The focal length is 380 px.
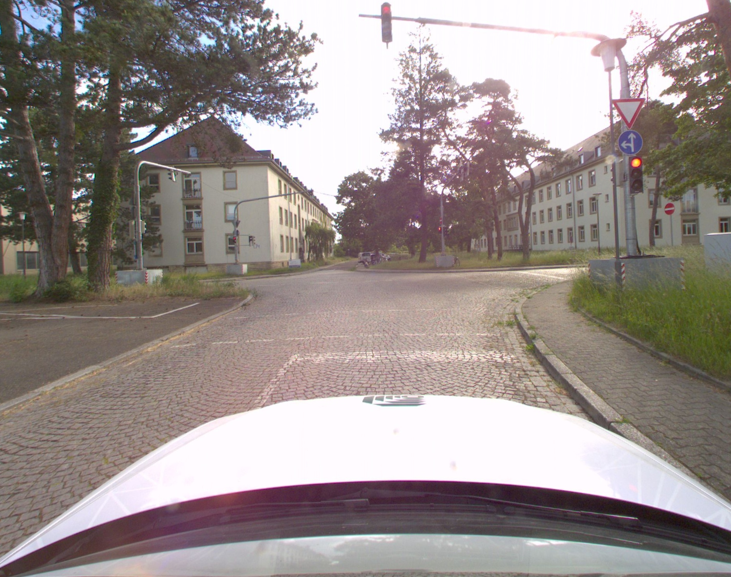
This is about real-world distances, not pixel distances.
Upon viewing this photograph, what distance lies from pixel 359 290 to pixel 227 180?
38.6 metres

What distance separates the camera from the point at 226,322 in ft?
31.7

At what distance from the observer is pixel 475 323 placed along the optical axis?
792cm

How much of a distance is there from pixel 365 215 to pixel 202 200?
1942 centimetres

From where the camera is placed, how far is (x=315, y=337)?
23.5ft

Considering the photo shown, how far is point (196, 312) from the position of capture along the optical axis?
1132 cm

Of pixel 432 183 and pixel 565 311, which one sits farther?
pixel 432 183

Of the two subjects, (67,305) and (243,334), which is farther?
(67,305)

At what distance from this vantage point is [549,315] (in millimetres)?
7872

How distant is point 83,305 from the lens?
13.0m

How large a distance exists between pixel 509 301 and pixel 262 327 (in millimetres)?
7064

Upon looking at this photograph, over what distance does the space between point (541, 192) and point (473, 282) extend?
52.3m

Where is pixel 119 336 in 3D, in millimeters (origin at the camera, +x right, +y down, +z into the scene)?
(-5098, 945, 8308)

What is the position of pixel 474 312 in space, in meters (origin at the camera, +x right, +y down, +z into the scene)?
(2.72, 0.57, 9.23)

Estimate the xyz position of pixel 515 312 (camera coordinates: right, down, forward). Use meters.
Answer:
(3.47, 0.55, 8.55)

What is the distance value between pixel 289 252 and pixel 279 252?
5123mm

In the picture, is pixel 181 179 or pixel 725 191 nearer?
pixel 725 191

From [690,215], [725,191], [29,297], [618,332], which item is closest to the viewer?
[618,332]

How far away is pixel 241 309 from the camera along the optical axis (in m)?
12.1

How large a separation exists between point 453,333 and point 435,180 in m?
33.5

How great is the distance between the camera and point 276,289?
723 inches

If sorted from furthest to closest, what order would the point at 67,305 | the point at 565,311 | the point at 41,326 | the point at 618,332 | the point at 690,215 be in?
the point at 690,215 > the point at 67,305 > the point at 41,326 > the point at 565,311 > the point at 618,332

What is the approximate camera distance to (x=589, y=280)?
865 cm
